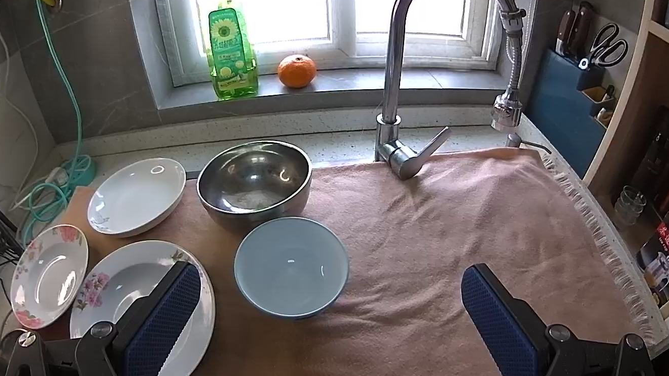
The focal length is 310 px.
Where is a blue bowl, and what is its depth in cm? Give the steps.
Position in the image: (291, 268)
Opposite edges: (233, 267), (348, 267)
Size in pixels = 348 − 233 = 115 px
True size ≈ 11.2 cm
Distance = focal length × true size / size in pixels = 310 × 11.2 / 115 = 30.2 cm
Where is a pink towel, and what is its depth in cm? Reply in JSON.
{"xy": [429, 253], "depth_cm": 36.3}
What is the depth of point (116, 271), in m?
0.32
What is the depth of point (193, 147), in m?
0.61
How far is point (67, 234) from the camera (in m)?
0.34
